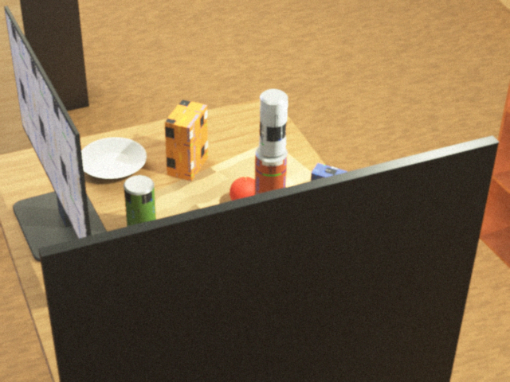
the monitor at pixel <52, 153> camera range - 2.1 meters
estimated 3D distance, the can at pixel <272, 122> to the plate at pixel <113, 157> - 0.6 meters
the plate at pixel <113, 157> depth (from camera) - 2.5 meters
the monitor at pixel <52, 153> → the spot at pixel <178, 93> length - 1.9 meters
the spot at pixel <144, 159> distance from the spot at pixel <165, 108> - 1.5 meters
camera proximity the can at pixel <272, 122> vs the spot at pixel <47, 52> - the can at pixel <272, 122>
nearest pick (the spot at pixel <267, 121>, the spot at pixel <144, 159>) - the spot at pixel <267, 121>
